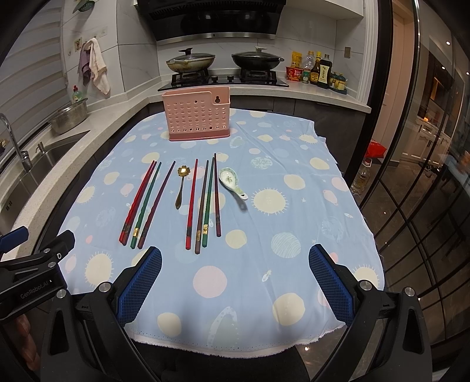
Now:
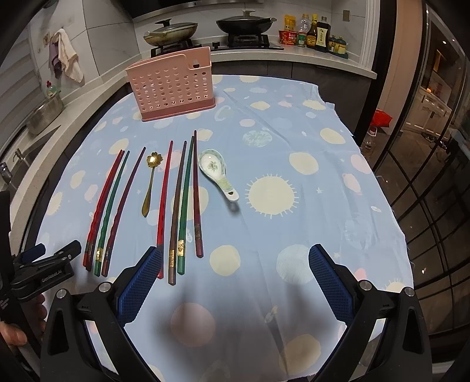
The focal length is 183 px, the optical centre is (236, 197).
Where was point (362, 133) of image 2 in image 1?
[357, 164]
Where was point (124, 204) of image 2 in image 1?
[160, 200]
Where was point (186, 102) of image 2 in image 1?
[207, 130]
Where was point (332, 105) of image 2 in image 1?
[324, 139]
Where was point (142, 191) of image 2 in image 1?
[174, 192]
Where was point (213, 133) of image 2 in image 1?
[228, 157]
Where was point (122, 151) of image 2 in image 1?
[154, 162]
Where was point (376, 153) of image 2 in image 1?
[370, 182]
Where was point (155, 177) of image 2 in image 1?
[185, 183]
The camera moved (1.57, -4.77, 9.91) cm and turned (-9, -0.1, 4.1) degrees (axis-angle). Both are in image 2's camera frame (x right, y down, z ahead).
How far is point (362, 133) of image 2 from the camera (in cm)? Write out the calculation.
Match in image 1: (357, 164)
Lens distortion: too large to triangulate
Depth by eye ≈ 98.0 cm
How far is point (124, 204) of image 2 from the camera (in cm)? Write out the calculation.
Match in image 1: (160, 200)
Lens distortion: too large to triangulate
Depth by eye ≈ 23.5 cm
